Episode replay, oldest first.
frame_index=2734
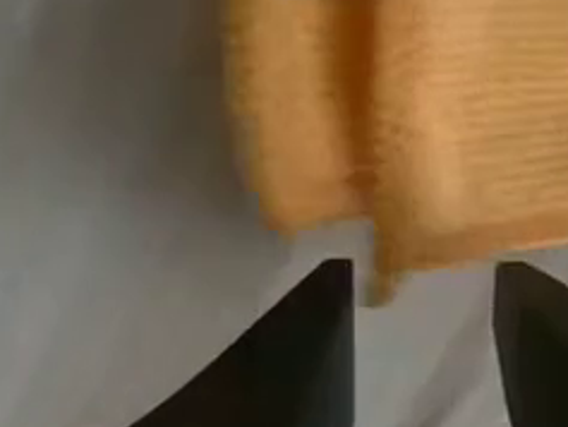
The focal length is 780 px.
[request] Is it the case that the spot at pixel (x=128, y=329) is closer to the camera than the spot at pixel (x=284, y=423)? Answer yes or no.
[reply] No.
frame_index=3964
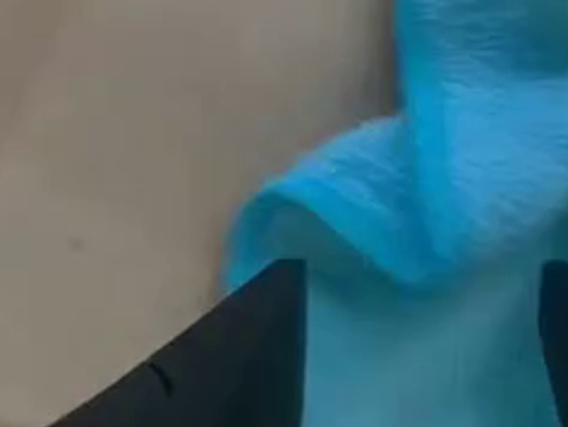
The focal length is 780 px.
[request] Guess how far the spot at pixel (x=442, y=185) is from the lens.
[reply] 11.1 cm.
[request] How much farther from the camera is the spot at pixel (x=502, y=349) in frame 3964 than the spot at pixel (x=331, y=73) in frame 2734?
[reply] 4.6 cm.
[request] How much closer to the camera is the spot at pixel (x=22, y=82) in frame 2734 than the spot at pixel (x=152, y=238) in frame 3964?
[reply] 3.1 cm.
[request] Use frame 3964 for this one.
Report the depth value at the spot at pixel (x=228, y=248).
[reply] 13.1 cm.
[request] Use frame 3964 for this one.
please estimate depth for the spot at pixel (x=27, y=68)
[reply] 11.9 cm.
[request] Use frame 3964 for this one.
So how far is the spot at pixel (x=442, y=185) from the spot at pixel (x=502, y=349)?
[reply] 4.2 cm.
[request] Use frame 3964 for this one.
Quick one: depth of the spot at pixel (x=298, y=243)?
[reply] 12.6 cm.
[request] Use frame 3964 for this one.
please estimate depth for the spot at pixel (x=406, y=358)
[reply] 13.6 cm.
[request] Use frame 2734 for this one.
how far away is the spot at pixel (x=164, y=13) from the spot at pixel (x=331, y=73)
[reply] 2.2 cm.
